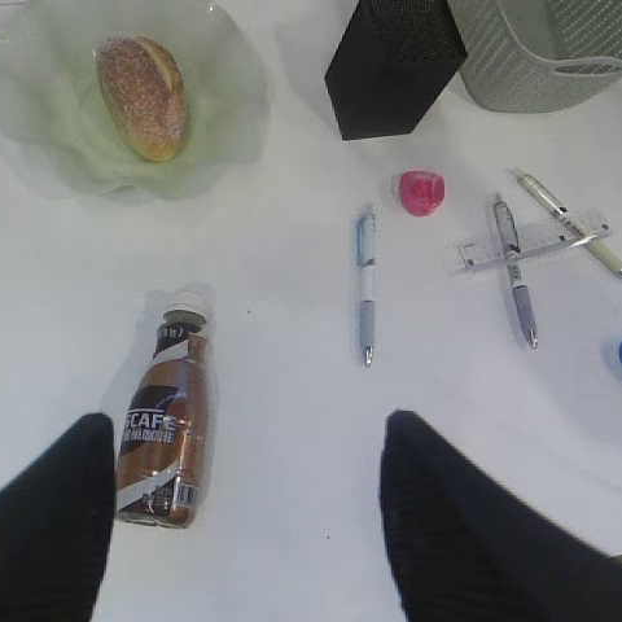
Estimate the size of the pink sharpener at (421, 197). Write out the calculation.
True span ≈ 4.0 cm
Opposite edges: (421, 171), (421, 215)
Span in the image = 215 - 171 = 44 px
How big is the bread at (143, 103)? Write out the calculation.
True span ≈ 9.6 cm
Opposite edges: (133, 38), (153, 159)
Span in the image = √((153 - 133)² + (159 - 38)²) = 123 px
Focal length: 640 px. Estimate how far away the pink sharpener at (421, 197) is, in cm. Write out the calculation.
Depth = focal length · true span / span in the image = 640 · 4.0 / 44 = 58.2 cm
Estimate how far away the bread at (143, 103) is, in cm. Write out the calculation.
Depth = focal length · true span / span in the image = 640 · 9.6 / 123 = 50.0 cm
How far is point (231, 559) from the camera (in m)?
0.453
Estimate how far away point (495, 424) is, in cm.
52.4
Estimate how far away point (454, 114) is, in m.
0.629
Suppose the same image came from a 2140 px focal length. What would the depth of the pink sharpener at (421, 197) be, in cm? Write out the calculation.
Depth = focal length · true span / span in the image = 2140 · 4.0 / 44 = 194.5 cm
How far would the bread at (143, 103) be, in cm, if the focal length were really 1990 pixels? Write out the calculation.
Depth = focal length · true span / span in the image = 1990 · 9.6 / 123 = 155.3 cm
